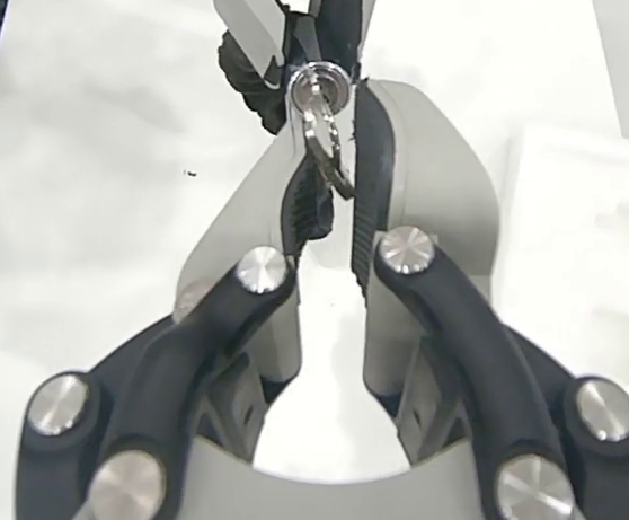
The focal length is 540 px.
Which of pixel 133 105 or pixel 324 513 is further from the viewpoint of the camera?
pixel 133 105

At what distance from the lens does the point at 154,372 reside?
79 mm

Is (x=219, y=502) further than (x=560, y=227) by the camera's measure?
No

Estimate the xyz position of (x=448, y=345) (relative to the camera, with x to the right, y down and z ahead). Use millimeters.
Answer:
(18, 12, 78)

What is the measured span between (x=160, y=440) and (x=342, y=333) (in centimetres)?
39.5

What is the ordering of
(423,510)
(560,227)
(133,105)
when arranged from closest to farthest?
(423,510)
(560,227)
(133,105)

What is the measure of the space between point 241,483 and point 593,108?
496 millimetres

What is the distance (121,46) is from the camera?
0.51 metres

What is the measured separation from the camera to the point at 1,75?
1.715 feet

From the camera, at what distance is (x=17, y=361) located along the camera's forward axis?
484 millimetres

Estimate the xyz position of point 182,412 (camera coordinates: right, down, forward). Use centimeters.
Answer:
(-1.7, 1.9, 7.6)

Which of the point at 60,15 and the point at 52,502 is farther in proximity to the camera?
the point at 60,15

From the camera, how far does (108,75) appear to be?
51.1cm

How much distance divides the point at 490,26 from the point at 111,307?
42.4 centimetres

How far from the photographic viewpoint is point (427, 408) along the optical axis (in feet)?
0.28

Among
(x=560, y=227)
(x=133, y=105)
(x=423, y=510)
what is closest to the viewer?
(x=423, y=510)

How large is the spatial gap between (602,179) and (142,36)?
1.462 ft

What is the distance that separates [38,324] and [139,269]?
0.09 meters

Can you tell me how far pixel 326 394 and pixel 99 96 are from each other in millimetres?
337

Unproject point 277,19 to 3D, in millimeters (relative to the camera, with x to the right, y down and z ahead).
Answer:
(-13, -74, 162)

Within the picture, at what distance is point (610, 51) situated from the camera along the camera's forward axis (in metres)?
1.07

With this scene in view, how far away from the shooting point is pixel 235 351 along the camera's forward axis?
0.09m

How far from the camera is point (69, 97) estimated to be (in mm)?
511
